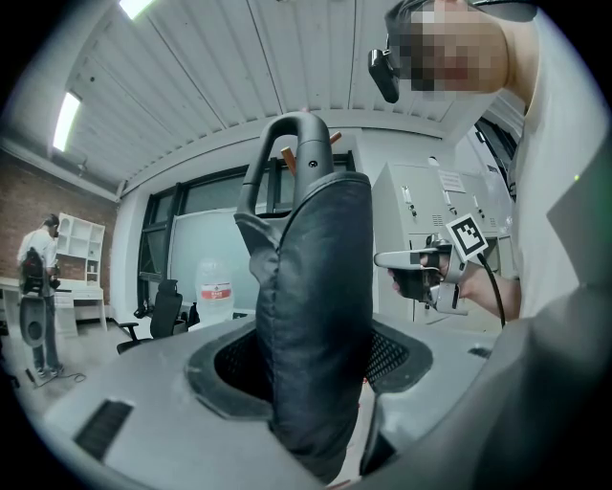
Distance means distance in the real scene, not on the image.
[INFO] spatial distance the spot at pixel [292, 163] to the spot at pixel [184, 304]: 234 cm.
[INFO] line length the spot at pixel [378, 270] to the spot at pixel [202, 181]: 259 cm.
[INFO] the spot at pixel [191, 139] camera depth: 138 cm.
